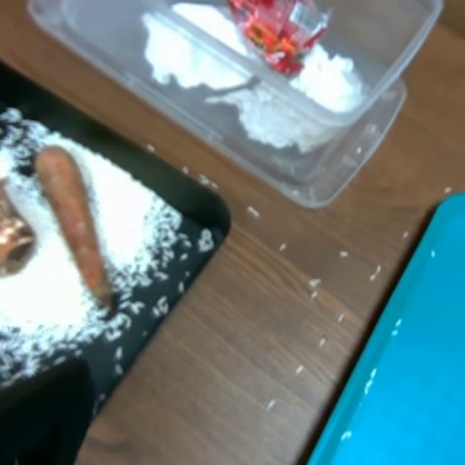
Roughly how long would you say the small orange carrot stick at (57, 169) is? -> 114 mm
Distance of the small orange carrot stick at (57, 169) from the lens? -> 285 mm
